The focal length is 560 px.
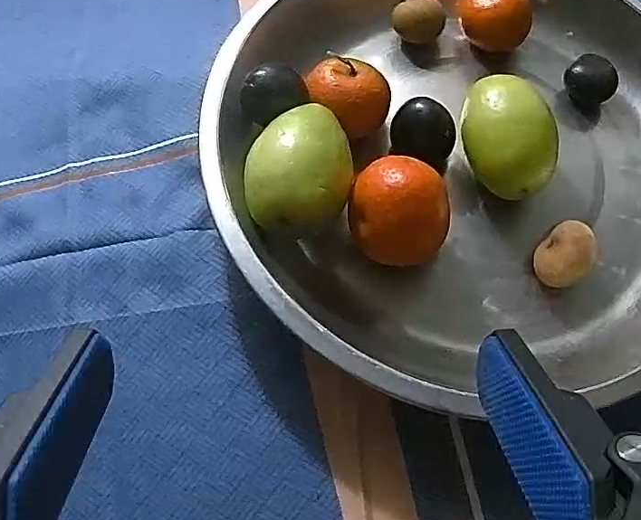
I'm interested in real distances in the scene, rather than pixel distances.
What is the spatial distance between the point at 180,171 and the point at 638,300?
0.202 m

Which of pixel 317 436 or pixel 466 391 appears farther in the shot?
pixel 317 436

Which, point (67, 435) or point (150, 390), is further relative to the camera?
point (150, 390)

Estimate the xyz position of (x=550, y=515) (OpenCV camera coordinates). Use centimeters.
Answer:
(3.7, 4.3, 7.9)

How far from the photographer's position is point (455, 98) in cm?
24.8

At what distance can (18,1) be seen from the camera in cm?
29.0

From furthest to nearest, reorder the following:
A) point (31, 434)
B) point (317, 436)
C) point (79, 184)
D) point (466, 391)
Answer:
point (79, 184) → point (317, 436) → point (466, 391) → point (31, 434)

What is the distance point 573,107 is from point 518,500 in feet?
0.591

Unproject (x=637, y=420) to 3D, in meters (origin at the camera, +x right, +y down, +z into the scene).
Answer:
(0.122, 0.065, 0.184)

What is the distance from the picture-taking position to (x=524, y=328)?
0.666ft

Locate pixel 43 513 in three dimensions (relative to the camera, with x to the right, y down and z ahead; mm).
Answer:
(-43, 42, 75)

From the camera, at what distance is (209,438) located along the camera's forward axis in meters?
0.191

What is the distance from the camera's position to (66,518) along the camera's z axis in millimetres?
177

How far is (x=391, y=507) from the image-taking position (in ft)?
0.587

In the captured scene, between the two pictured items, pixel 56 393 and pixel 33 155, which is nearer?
pixel 56 393

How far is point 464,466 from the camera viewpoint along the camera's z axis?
18.3 centimetres

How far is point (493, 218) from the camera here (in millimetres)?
223

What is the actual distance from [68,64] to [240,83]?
0.374 feet

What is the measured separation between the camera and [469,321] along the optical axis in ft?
0.673

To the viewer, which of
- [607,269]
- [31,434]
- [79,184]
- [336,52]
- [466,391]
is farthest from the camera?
[336,52]

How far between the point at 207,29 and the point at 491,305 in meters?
0.195

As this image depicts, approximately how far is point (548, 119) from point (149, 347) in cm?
17.6
